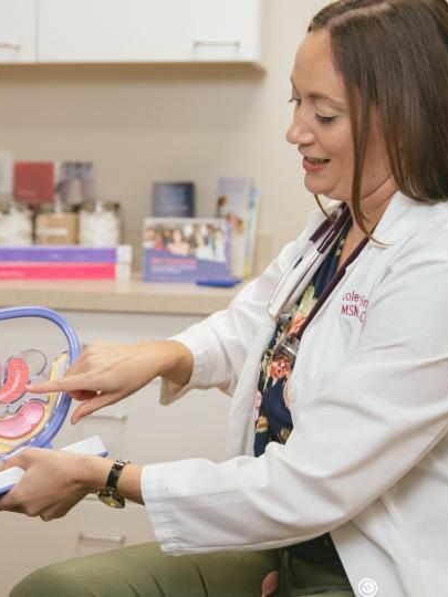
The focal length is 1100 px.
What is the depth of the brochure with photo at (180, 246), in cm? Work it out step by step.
Edge pixels: (141, 249), (229, 249)
Physical size ≈ 21.7 cm
Apparent size = 229 − 141 = 88 px
Depth = focal length × physical size ÷ apparent size = 1100 × 21.7 ÷ 88 = 271.2 cm
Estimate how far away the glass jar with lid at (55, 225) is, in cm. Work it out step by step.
Edge pixels: (57, 200), (57, 245)
Physical size ≈ 11.7 cm
Apparent size = 245 − 200 = 45 px
Depth = focal length × physical size ÷ apparent size = 1100 × 11.7 ÷ 45 = 286.0 cm
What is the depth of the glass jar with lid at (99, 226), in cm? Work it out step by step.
Edge pixels: (99, 199), (99, 247)
Physical size ≈ 12.6 cm
Apparent size = 247 − 199 = 48 px
Depth = focal length × physical size ÷ apparent size = 1100 × 12.6 ÷ 48 = 288.8 cm
